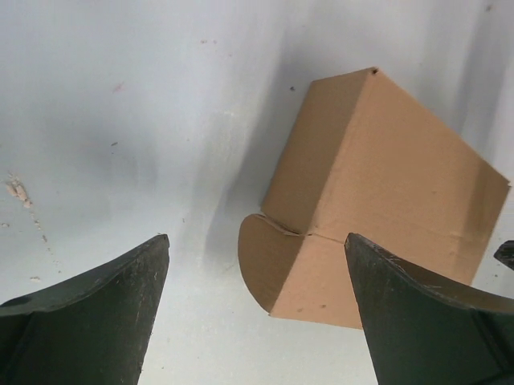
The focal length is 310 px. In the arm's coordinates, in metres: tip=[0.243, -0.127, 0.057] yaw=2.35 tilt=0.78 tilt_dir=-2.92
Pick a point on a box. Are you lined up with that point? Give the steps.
Box: pixel (372, 166)
Where the gripper would land, going straight down: (217, 208)
Offset right in the image ≈ 0.071 m
Offset up in the image ≈ 0.027 m
Image right, in the arm's axes = (cos(yaw), sin(yaw)) = (cos(2.35), sin(2.35)) = (-0.703, 0.711)
Image up, in the arm's axes = (-sin(yaw), cos(yaw)) = (-0.711, -0.703)
Move = offset right × image right + offset up × image up = 0.071 × (-0.703, 0.711) + 0.027 × (-0.711, -0.703) = (-0.069, 0.031) m
New position = tip + move = (0.243, -0.127) + (-0.069, 0.031) = (0.174, -0.096) m
Distance to move = √((-0.069)² + 0.031²) = 0.076 m
Lined up (within 0.02 m)? 0.076 ≥ 0.02, so no
